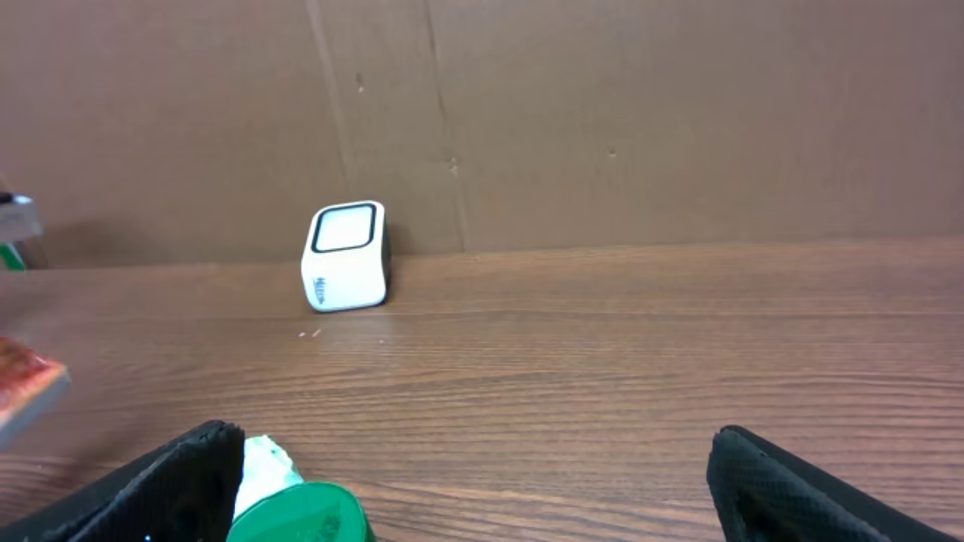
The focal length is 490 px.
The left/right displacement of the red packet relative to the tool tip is 28.0 cm left.
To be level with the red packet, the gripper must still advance 17.5 cm.
